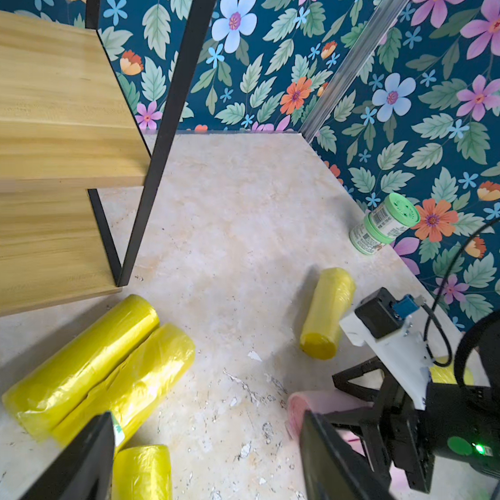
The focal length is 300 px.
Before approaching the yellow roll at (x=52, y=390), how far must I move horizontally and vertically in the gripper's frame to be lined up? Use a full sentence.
Move the gripper 13.2 cm to the left and 11.0 cm down.
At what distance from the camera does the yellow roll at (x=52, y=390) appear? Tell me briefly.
Its depth is about 24.3 cm.
